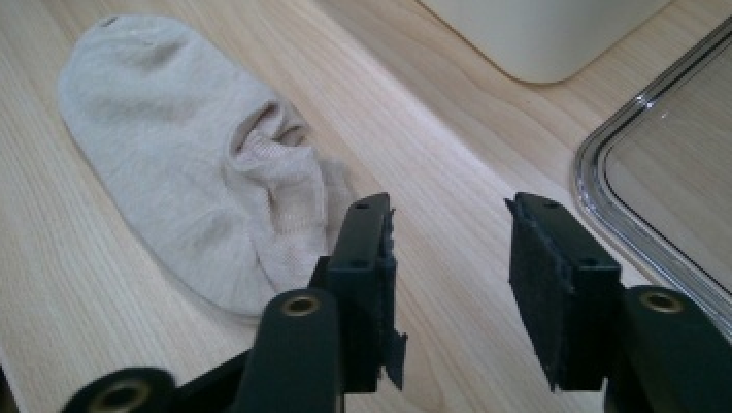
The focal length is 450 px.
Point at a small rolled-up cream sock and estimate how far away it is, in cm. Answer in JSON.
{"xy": [229, 199], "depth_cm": 19.5}
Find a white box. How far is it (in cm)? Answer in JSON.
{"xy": [541, 7], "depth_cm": 17.0}
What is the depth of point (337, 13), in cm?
24.3
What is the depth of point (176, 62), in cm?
22.9
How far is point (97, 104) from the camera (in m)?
0.218
